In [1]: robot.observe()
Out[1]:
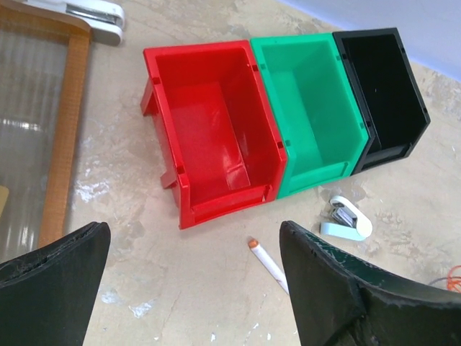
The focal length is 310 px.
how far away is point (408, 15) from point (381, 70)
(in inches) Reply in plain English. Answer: roughly 4.3 inches
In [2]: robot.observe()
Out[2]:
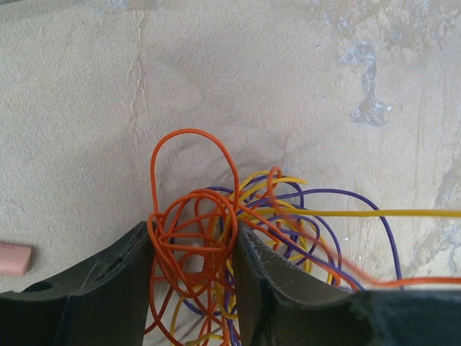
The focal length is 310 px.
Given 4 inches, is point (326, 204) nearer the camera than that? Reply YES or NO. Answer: NO
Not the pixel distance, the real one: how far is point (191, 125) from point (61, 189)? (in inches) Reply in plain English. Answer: Roughly 2.7 inches.
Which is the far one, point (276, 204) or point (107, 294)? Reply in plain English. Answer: Point (276, 204) is farther.
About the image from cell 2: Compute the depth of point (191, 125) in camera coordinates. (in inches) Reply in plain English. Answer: Estimated at 6.2 inches.
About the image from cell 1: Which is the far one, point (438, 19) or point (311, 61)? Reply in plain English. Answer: Point (438, 19) is more distant.
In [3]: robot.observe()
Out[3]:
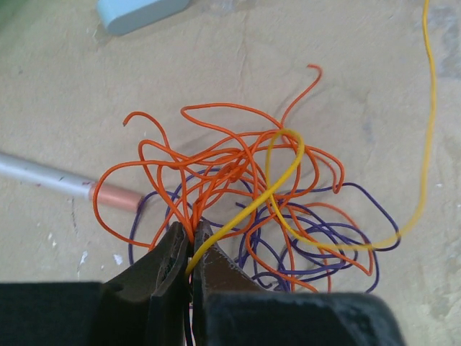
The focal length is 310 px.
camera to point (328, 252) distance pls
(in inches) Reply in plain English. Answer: Close to 8.2 inches.
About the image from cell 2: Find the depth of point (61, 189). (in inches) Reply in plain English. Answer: Maybe 5.2 inches.
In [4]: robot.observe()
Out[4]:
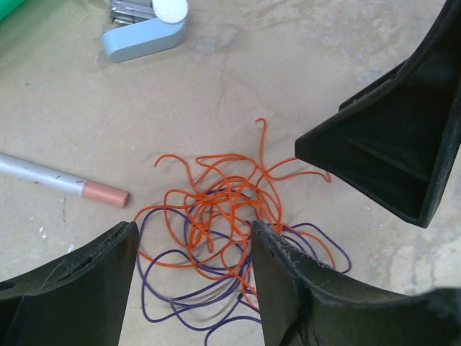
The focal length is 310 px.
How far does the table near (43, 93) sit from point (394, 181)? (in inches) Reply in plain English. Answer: 9.3 inches
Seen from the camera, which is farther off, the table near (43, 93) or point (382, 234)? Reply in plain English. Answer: I think point (382, 234).
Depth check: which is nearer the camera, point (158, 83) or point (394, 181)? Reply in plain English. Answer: Point (394, 181) is closest.
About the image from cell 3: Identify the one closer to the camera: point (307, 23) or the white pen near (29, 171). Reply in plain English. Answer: It's the white pen near (29, 171).
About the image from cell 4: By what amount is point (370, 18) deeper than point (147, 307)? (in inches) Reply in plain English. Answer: Estimated 3.1 inches.
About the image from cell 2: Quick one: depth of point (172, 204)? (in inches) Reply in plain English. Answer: About 6.0 inches from the camera.
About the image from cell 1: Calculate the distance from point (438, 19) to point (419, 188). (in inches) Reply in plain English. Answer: The distance is about 10.4 inches.
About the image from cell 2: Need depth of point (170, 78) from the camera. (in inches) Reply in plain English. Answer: Its depth is about 6.0 inches.
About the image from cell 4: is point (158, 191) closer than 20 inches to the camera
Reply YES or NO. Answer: YES
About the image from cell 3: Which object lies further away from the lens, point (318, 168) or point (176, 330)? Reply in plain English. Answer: Point (318, 168) is further.
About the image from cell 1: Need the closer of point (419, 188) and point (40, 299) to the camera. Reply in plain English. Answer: Point (40, 299) is nearer the lens.
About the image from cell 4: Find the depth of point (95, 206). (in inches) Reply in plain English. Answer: Somewhere near 8.8 inches.
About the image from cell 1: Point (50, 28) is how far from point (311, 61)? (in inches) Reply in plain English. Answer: Somewhere around 12.4 inches.
